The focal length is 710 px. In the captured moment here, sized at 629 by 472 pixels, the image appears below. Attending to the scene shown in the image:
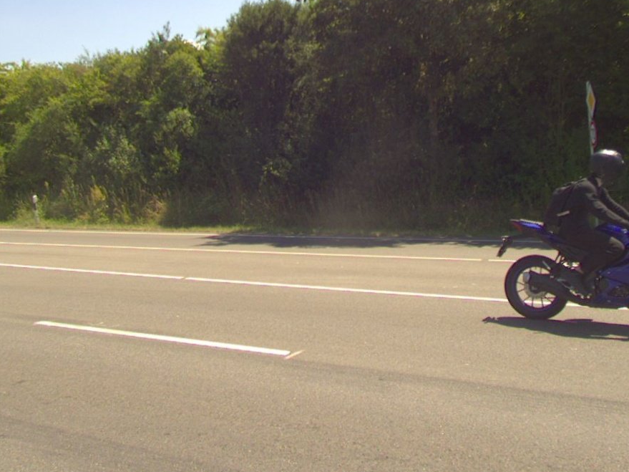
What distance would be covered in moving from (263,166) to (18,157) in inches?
465

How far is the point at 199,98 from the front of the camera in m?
26.0

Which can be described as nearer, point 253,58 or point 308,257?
point 308,257

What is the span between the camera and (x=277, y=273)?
11.3 metres

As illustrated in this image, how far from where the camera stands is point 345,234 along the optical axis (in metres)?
18.8

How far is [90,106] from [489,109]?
1525 centimetres

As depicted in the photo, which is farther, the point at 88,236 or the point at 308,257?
the point at 88,236

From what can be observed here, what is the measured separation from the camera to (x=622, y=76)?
1746cm

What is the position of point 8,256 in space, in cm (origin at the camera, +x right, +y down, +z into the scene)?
(-668, 43, 1536)

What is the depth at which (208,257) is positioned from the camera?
1411 cm

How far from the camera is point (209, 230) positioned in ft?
70.0

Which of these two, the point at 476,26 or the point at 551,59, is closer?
the point at 476,26

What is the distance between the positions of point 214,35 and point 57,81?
7600 millimetres

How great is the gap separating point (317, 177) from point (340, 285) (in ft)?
39.2

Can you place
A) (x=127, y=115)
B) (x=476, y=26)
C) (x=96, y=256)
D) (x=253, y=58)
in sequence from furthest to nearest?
1. (x=127, y=115)
2. (x=253, y=58)
3. (x=476, y=26)
4. (x=96, y=256)

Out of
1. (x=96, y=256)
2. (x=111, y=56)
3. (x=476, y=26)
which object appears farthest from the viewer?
(x=111, y=56)

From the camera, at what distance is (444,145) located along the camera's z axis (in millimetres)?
21013

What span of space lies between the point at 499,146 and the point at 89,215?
14418mm

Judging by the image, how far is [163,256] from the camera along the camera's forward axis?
1457 cm

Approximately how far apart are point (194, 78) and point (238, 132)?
179 inches

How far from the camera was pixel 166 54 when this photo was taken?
91.6ft

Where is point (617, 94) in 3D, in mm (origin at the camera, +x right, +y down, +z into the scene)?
(7505, -3417, 17902)

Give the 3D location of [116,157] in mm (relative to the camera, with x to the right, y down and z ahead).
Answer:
(-7484, -2862, 26465)
